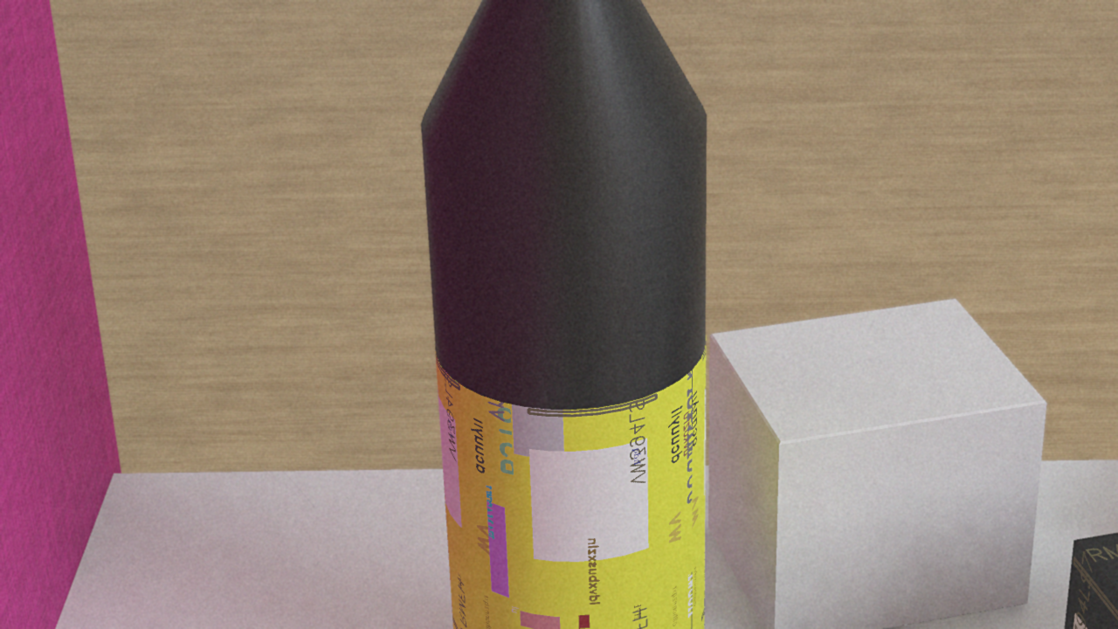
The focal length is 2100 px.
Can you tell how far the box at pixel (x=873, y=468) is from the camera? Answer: 0.76 meters
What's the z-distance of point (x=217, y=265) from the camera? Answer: 2.42 meters
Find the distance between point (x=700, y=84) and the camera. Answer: 2.85 meters
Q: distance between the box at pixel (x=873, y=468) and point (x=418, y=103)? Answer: 2.11 meters
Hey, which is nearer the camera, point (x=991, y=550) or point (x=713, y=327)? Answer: point (x=991, y=550)
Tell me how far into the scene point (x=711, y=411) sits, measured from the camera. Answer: 0.83 meters
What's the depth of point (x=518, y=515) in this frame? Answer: 0.67 meters
